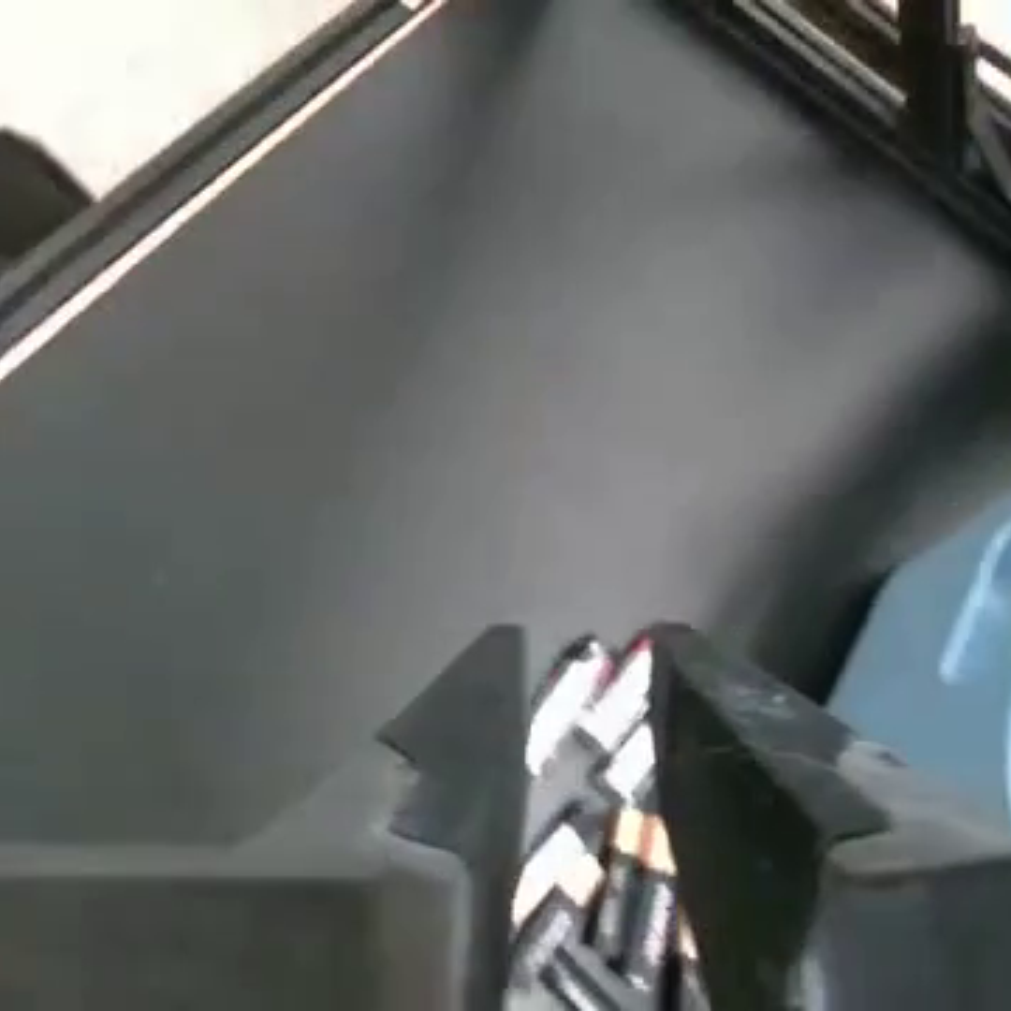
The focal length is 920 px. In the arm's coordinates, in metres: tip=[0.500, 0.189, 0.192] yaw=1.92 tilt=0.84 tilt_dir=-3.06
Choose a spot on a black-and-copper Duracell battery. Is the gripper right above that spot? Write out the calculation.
Black-and-copper Duracell battery: pixel (658, 852)
Spot straight below the gripper: (357, 826)
Gap right in the image ≈ -0.005 m, after correcting for the viewing angle (in raw pixels, the point is right of the landing spot)
Gap up in the image ≈ -0.024 m
Image right, in the arm's axes = (cos(yaw), sin(yaw)) = (cos(1.92), sin(1.92)) = (-0.342, 0.940)
Image up, in the arm's axes = (-sin(yaw), cos(yaw)) = (-0.940, -0.342)
Move = gap right × image right + gap up × image up = -0.005 × (-0.342, 0.940) + (-0.024) × (-0.940, -0.342) = (0.024, 0.004) m
New position = tip + move = (0.500, 0.189) + (0.024, 0.004) = (0.524, 0.193) m
Length of the move = √(0.024² + 0.004²) = 0.024 m
Lined up (within 0.02 m)? 0.024 ≥ 0.02, so no
